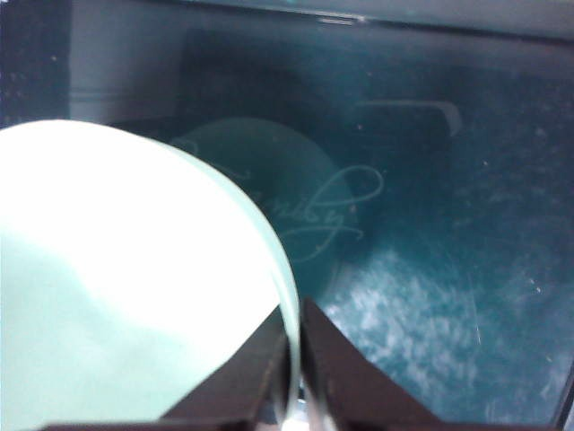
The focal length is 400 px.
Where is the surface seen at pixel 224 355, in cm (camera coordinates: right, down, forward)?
(-2.4, 4.9, 14.1)

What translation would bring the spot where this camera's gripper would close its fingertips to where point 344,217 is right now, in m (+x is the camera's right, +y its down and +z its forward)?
(0.017, -0.028, 0.024)

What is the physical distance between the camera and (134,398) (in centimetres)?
14.7

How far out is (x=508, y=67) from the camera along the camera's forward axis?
12.4 centimetres

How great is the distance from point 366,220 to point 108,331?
0.105 meters

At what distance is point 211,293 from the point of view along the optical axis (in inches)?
5.74

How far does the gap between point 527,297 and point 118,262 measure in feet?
0.473

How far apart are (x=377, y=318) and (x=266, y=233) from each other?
0.239ft

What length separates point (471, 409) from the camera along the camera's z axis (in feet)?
0.492

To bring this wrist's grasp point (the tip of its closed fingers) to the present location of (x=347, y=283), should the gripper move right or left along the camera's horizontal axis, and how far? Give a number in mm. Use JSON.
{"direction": "right", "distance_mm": 19}

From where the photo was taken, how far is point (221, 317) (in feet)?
0.472

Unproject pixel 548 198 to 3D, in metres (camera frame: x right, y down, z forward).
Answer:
(0.081, -0.005, 0.129)

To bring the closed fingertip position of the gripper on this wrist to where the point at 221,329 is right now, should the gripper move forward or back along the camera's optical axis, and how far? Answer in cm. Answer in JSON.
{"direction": "forward", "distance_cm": 2.1}

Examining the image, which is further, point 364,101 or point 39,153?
point 364,101

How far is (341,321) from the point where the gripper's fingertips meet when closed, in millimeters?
38

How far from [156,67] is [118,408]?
0.125 metres

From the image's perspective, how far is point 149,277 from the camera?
0.152 metres

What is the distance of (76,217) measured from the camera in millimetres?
136

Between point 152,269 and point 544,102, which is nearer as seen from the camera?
point 544,102

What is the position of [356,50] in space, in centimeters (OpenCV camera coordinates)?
(2.0, -5.4, 13.4)

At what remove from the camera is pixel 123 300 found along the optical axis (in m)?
0.153

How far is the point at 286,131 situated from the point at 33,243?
0.304 feet

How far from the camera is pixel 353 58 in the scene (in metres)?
0.135

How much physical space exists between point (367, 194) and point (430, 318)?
51 mm

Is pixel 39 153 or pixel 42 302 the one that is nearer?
pixel 39 153
